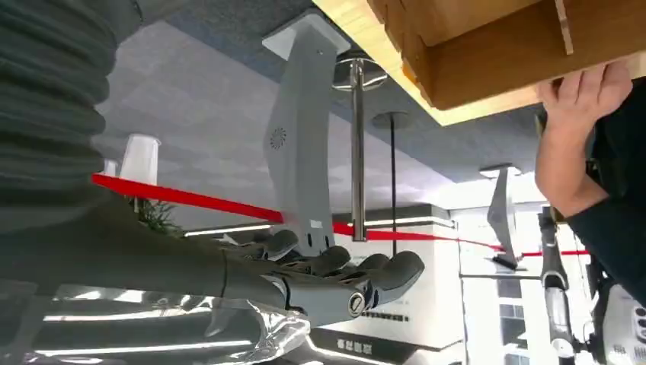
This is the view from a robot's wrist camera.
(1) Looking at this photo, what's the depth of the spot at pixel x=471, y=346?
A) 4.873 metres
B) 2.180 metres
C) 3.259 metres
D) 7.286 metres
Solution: A)
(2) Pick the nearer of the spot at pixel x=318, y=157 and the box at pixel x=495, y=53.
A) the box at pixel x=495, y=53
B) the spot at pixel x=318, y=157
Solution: A)
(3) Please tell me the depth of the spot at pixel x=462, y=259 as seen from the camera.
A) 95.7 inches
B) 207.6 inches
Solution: B)
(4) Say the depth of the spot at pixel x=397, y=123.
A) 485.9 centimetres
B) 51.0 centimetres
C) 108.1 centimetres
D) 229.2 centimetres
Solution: D)
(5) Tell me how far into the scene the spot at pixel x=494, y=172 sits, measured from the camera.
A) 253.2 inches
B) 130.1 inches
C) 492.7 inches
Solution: B)
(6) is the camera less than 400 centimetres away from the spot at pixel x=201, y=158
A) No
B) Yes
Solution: B)
